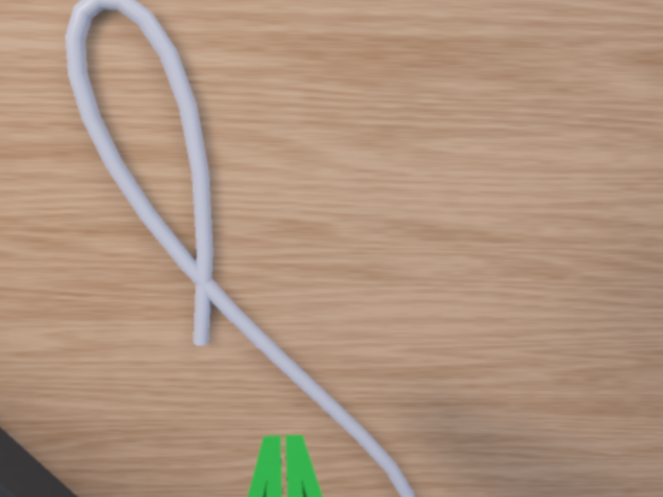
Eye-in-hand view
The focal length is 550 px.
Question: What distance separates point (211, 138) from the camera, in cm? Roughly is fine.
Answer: 18

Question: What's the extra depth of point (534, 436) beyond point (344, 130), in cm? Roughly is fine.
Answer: 6

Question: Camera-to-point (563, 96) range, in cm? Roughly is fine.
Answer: 19

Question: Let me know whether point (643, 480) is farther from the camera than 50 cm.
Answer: No.

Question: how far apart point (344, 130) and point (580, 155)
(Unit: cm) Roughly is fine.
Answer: 8

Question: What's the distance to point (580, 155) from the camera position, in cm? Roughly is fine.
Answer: 19

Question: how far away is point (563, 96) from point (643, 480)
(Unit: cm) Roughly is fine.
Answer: 18

